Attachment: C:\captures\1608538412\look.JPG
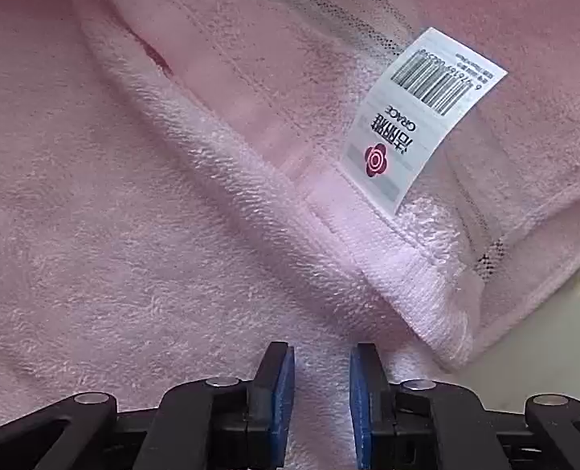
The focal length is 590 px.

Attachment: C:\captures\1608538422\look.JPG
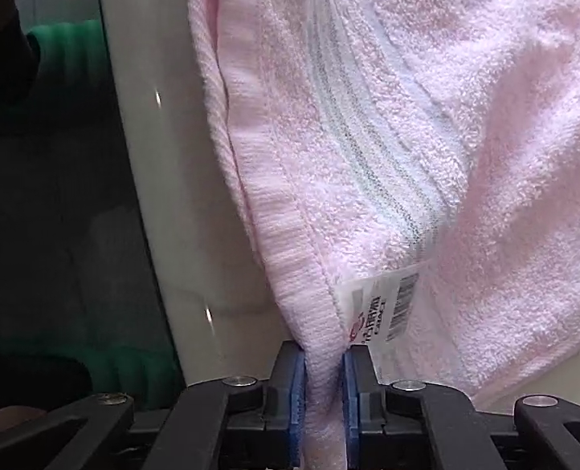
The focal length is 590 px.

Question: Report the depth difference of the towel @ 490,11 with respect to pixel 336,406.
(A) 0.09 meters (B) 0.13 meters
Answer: A

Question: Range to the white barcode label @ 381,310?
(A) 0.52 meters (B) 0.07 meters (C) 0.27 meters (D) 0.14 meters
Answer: D

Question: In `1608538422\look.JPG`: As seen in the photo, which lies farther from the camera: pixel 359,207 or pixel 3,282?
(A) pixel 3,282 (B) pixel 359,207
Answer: A

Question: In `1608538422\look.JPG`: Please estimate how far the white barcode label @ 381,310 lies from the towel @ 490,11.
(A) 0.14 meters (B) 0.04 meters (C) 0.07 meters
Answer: A

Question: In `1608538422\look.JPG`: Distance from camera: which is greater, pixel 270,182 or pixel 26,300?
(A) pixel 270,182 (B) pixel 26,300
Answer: B

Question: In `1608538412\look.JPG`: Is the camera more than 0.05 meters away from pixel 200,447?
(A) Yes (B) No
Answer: A

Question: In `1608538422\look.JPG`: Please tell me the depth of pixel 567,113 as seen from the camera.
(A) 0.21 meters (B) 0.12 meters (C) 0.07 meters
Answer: A

